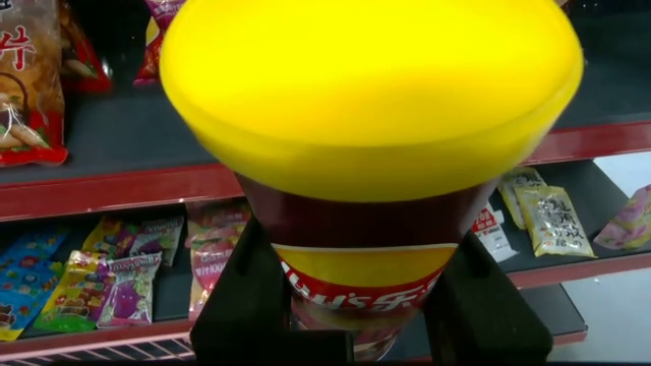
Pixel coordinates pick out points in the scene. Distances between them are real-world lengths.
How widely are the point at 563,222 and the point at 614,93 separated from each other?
1.491 ft

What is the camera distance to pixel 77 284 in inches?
27.51

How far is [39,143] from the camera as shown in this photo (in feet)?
1.147

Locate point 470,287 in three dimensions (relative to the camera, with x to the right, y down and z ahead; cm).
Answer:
(3.3, 2.2, 7.4)

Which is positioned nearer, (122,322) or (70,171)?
(70,171)

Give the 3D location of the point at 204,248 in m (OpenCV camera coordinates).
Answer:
(-0.259, 0.125, 0.709)

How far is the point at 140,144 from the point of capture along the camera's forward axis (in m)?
0.371

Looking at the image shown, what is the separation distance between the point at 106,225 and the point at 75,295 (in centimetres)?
17.3

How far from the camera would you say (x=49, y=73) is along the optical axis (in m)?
0.380

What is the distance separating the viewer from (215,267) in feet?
2.246

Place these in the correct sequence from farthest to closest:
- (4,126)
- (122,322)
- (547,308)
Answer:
(547,308) → (122,322) → (4,126)

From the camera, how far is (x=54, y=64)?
1.277 ft

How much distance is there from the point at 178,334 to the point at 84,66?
19.47 inches

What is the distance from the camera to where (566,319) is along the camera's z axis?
1039 mm

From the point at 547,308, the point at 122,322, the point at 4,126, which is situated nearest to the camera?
the point at 4,126

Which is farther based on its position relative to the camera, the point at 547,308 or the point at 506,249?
the point at 547,308

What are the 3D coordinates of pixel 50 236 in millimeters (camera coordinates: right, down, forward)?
(-656, 109, 782)

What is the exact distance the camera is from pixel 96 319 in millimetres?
658

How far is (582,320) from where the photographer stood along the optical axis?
103.7 cm

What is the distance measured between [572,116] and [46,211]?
1.957 ft

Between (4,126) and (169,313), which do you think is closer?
(4,126)

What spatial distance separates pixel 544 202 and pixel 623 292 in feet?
2.343

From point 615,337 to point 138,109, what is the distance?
4.852ft
